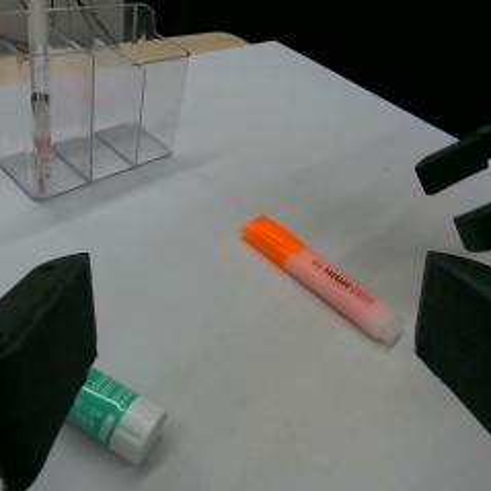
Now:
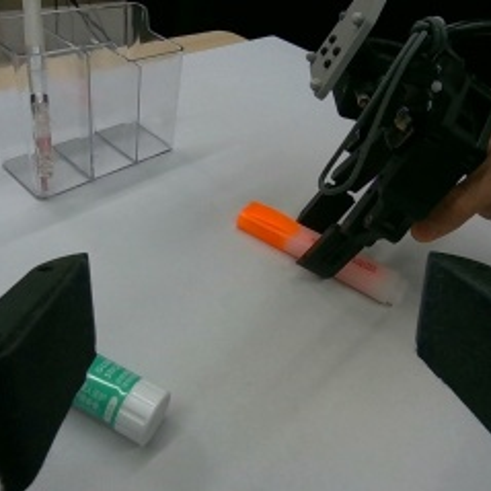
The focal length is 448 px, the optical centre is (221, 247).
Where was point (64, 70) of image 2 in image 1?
[67, 70]
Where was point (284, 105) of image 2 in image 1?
[285, 113]
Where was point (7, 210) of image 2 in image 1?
[1, 210]
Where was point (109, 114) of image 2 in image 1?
[110, 114]
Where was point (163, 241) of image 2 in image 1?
[161, 249]
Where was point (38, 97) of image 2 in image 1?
[39, 97]
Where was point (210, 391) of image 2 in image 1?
[207, 408]
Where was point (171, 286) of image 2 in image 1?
[169, 297]
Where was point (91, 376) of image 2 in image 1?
[88, 390]
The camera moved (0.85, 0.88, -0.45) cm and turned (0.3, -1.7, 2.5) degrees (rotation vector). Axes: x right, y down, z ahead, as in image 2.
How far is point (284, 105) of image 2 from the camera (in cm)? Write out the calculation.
Match in image 1: (285, 113)
Lens distortion: small
Without the rotation = (285, 113) rotated by (-0.3, 1.7, -2.5) degrees = (293, 112)
Parallax in x = 293 - 284 = 9 px, too small to triangulate
Depth ≈ 48.5 cm
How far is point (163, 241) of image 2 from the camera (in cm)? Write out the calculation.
Match in image 1: (161, 249)
Lens distortion: small
Without the rotation = (161, 249) rotated by (-0.3, 1.7, -2.5) degrees = (175, 254)
Parallax in y = 254 - 241 = 13 px
Pixels from centre = 254 - 247 = 7 px
Depth = (focal length × move down - pixels from centre × move ahead) / parallax = (448 × 0.88 - 7 × (-0.45)) / 13 = (394.24 - (-3.15)) / 13 = 397.39 / 13 = 30.6 cm
